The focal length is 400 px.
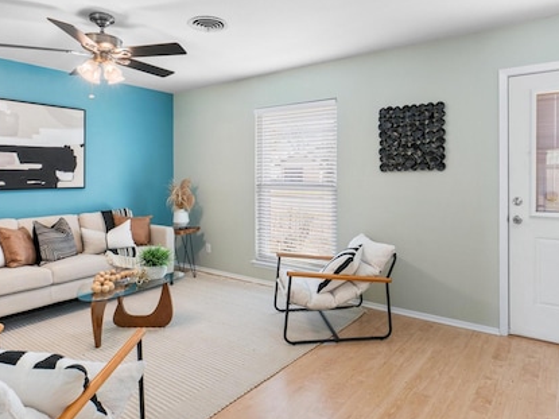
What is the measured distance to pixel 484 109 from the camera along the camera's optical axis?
327 cm

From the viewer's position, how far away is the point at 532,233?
10.3 ft

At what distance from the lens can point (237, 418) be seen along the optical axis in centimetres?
228

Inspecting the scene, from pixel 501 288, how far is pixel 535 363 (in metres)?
0.61

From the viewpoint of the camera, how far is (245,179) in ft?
16.5

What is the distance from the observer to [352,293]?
3300 mm

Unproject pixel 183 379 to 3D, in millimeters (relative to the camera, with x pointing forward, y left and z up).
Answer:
(2676, 620, -1097)

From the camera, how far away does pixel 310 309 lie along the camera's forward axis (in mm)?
3227

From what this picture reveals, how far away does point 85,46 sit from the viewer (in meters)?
2.69

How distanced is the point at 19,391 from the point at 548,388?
9.26ft

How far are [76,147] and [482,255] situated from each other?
176 inches

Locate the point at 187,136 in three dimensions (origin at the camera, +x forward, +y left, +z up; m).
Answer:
(5.62, 1.30, 1.05)

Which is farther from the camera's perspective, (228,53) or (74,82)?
(74,82)

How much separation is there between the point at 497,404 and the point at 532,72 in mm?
2426

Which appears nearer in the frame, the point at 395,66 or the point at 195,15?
the point at 195,15

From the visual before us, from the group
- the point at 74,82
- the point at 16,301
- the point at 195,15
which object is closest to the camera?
the point at 195,15

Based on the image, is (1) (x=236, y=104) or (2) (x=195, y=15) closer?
(2) (x=195, y=15)

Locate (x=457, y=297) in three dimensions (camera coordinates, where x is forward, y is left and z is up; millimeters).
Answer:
(3509, -1564, -760)

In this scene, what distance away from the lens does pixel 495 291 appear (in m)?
3.32

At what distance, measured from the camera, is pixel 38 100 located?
14.2ft

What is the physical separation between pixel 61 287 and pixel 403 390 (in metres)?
3.12

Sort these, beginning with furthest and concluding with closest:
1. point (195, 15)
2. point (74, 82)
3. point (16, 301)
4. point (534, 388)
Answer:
point (74, 82) > point (16, 301) > point (195, 15) > point (534, 388)

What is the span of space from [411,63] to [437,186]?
117 centimetres
